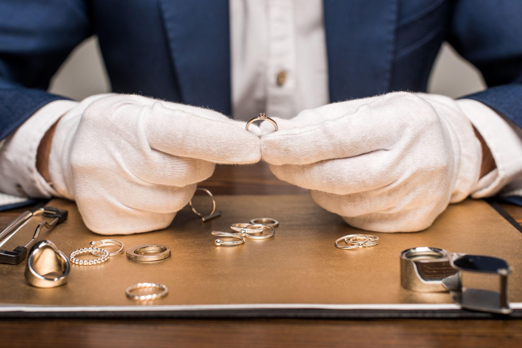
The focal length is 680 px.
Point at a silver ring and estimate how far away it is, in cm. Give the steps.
Position in the image: (46, 266)
Edge pixels: (35, 244), (57, 286)
Apparent size = √((57 − 35)² + (286 − 244)²) = 47 px
Actual size ≈ 2.4 cm
Distance from the camera = focal length × actual size ÷ apparent size = 680 × 2.4 ÷ 47 = 34.7 cm
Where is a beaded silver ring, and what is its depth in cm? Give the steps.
Position in the image: (89, 261)
Edge pixels: (69, 258), (109, 255)
Apparent size = √((109 − 69)² + (258 − 255)²) = 40 px
Actual size ≈ 2.2 cm
Distance from the camera = focal length × actual size ÷ apparent size = 680 × 2.2 ÷ 40 = 37.4 cm
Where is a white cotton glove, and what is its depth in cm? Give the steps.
Position in the image: (378, 158)
Edge pixels: (262, 153), (480, 163)
Apparent size = √((480 − 262)² + (163 − 153)²) = 218 px
Actual size ≈ 12.6 cm
Distance from the camera = focal length × actual size ÷ apparent size = 680 × 12.6 ÷ 218 = 39.3 cm
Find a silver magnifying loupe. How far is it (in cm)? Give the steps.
Position in the image: (457, 277)
Edge pixels: (401, 261), (506, 290)
Apparent size = √((506 − 401)² + (290 − 261)²) = 109 px
Actual size ≈ 5.2 cm
Distance from the camera = focal length × actual size ÷ apparent size = 680 × 5.2 ÷ 109 = 32.4 cm
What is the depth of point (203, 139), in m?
0.372
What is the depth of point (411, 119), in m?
0.384
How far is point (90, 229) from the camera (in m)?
0.411
